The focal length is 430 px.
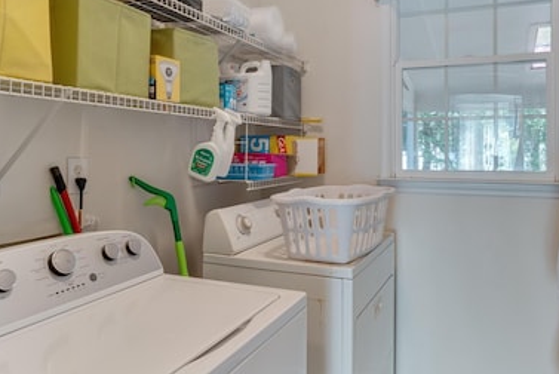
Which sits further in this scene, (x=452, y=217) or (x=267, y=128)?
(x=267, y=128)

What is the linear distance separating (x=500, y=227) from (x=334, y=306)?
1062 millimetres

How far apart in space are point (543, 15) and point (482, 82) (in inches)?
16.6

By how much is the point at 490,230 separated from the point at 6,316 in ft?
6.43

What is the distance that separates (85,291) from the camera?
122cm

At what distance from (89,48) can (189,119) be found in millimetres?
869

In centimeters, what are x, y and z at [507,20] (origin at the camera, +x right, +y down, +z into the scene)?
(117, -86, 205)

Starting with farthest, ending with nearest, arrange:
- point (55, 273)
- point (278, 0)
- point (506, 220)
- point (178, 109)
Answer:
point (278, 0) → point (506, 220) → point (178, 109) → point (55, 273)

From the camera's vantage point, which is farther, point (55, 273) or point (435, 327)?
point (435, 327)

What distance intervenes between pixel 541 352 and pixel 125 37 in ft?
7.39

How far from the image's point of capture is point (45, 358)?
92 cm

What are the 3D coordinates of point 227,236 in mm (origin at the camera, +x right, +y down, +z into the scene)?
(-195, 192, 1740)

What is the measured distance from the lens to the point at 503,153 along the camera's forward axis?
2.09 m

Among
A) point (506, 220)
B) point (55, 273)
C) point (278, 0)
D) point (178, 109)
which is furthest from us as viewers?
point (278, 0)

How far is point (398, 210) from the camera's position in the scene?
228 centimetres

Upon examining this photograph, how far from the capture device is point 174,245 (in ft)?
6.56

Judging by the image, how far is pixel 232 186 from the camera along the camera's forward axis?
7.80ft

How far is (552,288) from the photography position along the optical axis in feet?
6.45

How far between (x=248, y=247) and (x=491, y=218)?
122 centimetres

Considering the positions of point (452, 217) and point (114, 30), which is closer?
point (114, 30)

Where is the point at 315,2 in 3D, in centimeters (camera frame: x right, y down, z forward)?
(21, -107, 243)

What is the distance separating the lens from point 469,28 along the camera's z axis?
2138mm

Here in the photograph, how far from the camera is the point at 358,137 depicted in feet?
7.72
